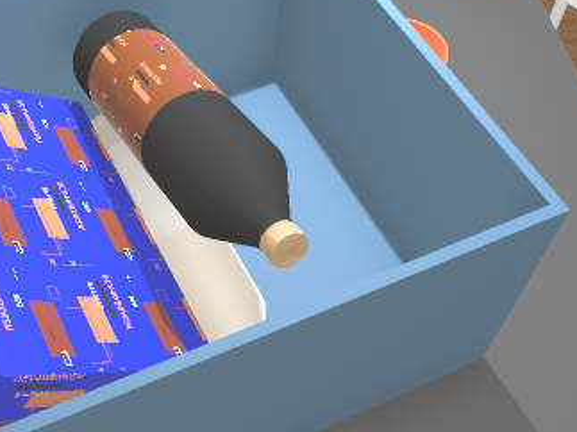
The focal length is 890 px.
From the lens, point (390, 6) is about 29.5 inches away.
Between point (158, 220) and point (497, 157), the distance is 11.1 inches.
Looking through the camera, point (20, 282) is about 23.6 inches away.
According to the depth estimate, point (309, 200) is 35.4 inches from the camera.
